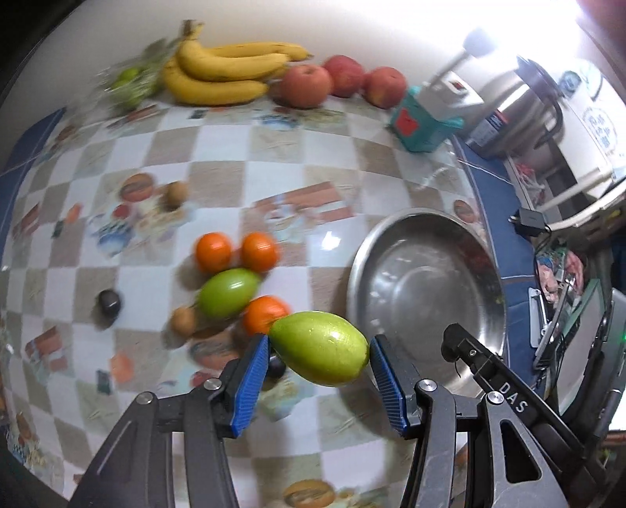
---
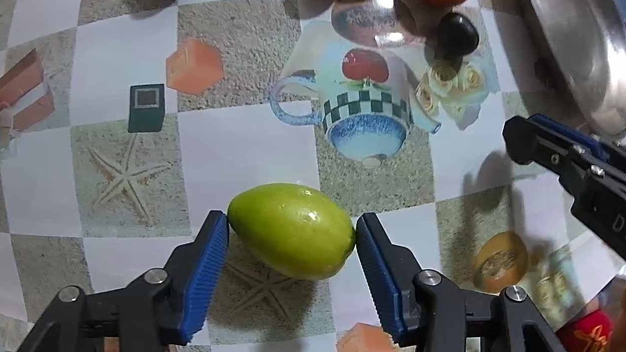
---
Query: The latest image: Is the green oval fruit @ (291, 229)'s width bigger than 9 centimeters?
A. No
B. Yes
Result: A
